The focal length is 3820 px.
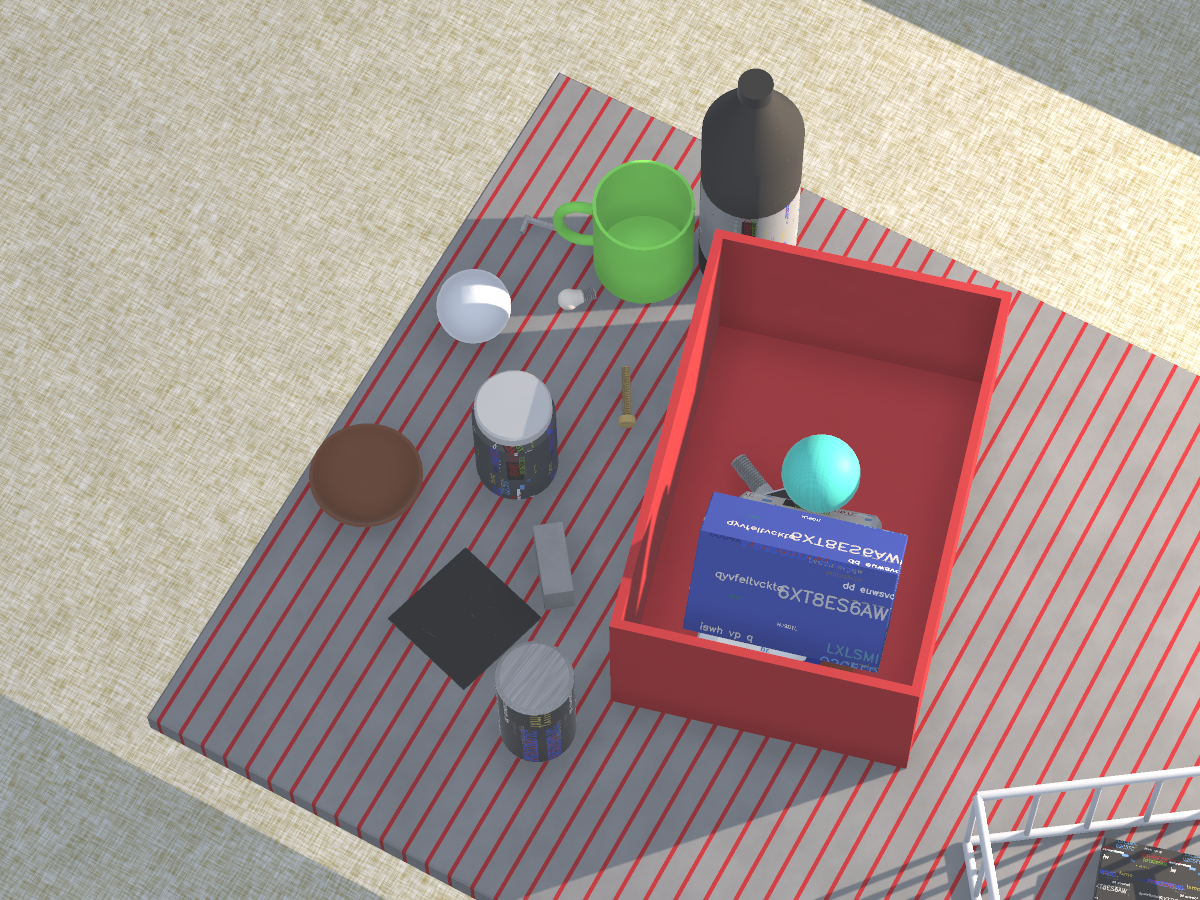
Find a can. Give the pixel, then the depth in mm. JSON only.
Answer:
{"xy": [536, 701], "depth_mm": 3155}

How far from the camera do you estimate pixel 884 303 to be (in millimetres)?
3314

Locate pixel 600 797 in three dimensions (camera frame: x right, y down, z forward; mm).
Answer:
(0, 296, 3248)

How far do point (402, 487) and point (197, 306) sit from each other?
2.862 feet

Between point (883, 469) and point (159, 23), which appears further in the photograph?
point (159, 23)

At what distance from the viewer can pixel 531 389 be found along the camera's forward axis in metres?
3.272

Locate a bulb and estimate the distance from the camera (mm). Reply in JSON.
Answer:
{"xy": [575, 297], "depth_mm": 3429}

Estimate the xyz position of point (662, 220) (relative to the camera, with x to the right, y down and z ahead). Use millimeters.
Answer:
(57, -209, 3476)

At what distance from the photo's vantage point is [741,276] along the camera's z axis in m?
3.335

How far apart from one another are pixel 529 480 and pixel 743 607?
266 millimetres

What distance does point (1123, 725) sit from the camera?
327.1 cm

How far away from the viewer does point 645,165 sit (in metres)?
3.392

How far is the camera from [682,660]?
10.363ft

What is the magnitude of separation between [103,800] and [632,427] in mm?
856

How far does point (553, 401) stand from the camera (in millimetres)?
3289

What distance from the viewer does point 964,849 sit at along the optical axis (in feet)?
10.556

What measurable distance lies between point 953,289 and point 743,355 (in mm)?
241

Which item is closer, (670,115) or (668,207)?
(668,207)
